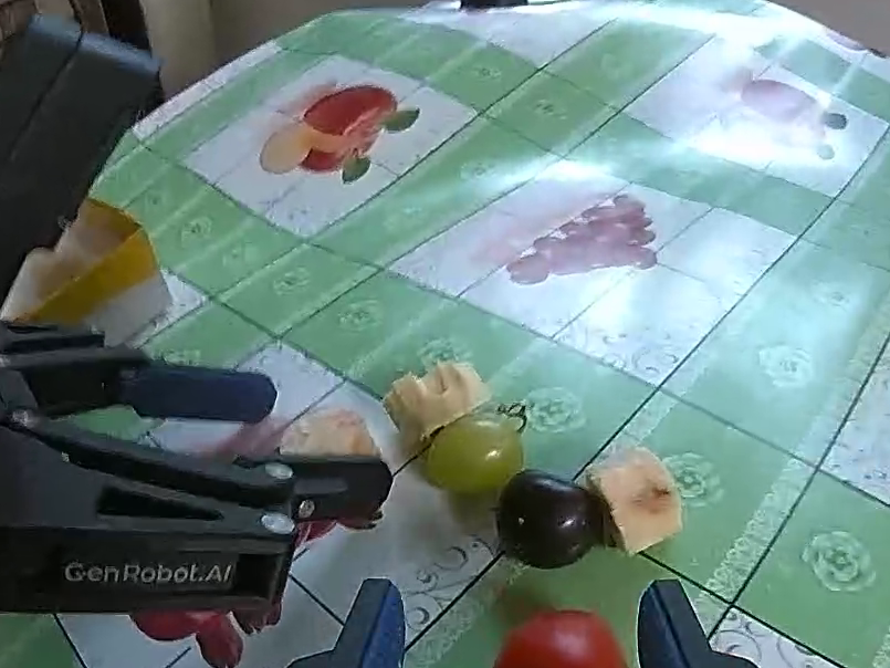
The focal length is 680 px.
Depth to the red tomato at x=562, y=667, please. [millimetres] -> 140 mm
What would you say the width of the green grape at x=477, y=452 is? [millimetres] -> 29 mm
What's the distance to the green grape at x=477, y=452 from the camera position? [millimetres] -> 195 mm
